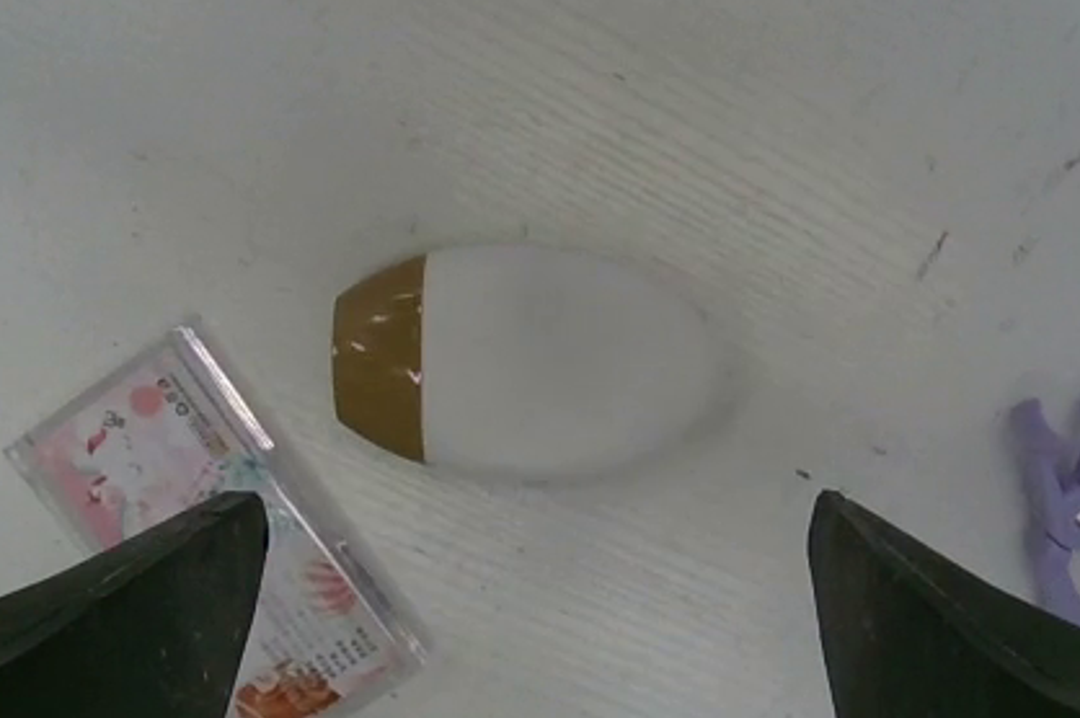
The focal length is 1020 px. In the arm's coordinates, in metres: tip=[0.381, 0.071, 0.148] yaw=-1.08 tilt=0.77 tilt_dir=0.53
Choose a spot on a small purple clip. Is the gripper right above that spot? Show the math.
Small purple clip: at (1078, 515)
Spot straight below the gripper: (569, 413)
Error right in the image: about 0.136 m
Error up in the image: about -0.027 m
Image right, in the arm's axes = (cos(yaw), sin(yaw)) = (cos(-1.08), sin(-1.08)) = (0.471, -0.882)
Image up, in the arm's axes = (-sin(yaw), cos(yaw)) = (0.882, 0.471)
Move = error right * image right + error up * image up = 0.136 * (0.471, -0.882) + (-0.027) * (0.882, 0.471) = (0.040, -0.133) m
Goal = tip + move = (0.381, 0.071) + (0.040, -0.133) = (0.421, -0.062) m
Distance to move = sqrt(0.040^2 + (-0.133)^2) = 0.139 m
Lined up (within 0.02 m)? 0.139 >= 0.02, so no
